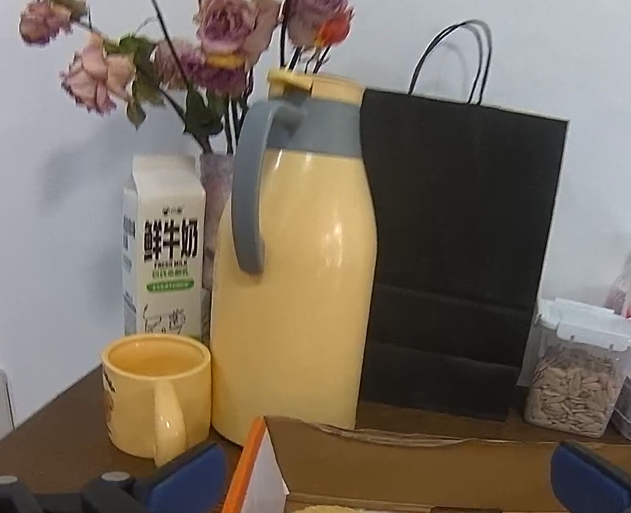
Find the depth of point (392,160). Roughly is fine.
51 cm.
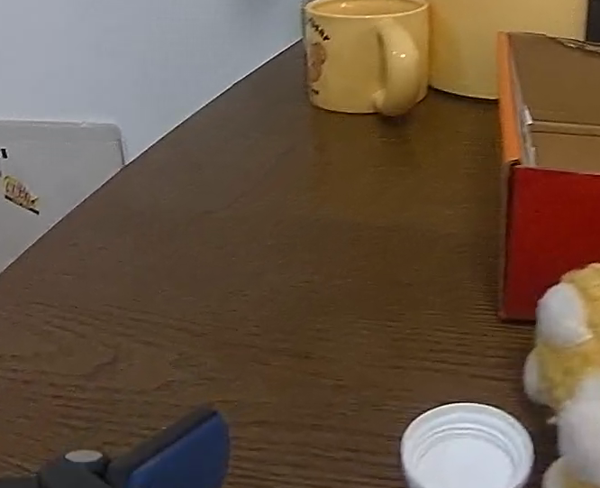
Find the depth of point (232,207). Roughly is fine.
39 cm.
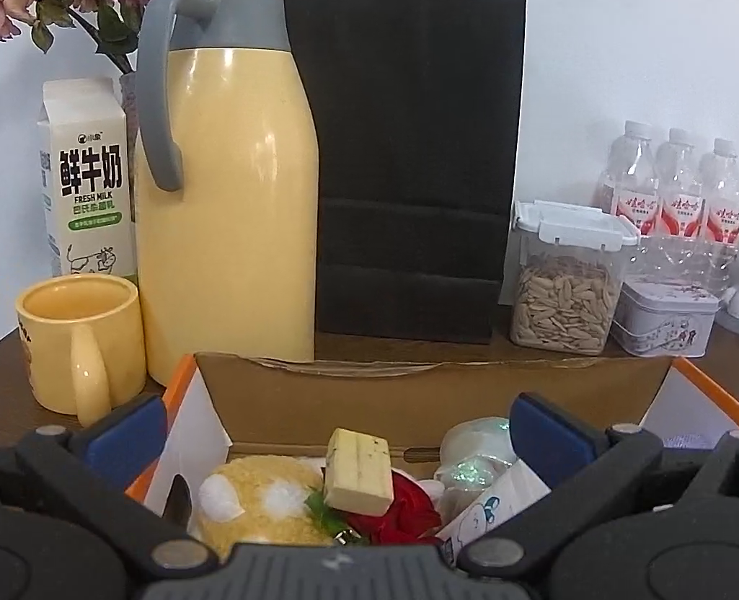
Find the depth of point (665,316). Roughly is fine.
47 cm.
